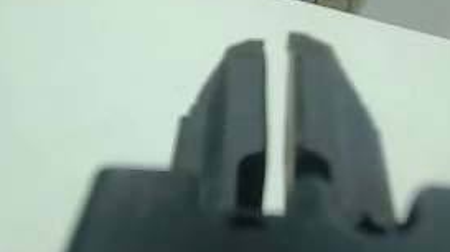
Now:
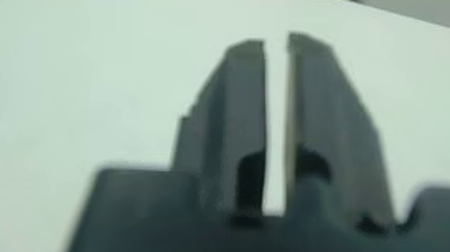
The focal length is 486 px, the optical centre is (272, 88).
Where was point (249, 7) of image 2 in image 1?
[245, 20]
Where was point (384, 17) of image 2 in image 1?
[380, 28]
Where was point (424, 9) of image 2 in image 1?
[420, 17]
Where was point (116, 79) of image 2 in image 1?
[110, 96]
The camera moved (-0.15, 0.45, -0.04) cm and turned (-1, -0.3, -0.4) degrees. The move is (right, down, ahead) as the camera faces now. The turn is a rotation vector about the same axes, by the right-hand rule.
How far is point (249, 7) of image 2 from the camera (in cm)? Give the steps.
Match in image 1: (245, 20)
Lens distortion: small
Without the rotation = (245, 20) rotated by (1, 0.3, 0.4) degrees = (248, 11)
Parallax in y = 11 - 7 = 4 px, too small to triangulate
Depth ≈ 54.9 cm
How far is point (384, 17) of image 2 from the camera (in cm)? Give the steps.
Match in image 1: (380, 28)
Lens distortion: small
Without the rotation = (380, 28) rotated by (1, 0.3, 0.4) degrees = (383, 20)
Parallax in y = 20 - 17 = 3 px, too small to triangulate
Depth ≈ 70.1 cm
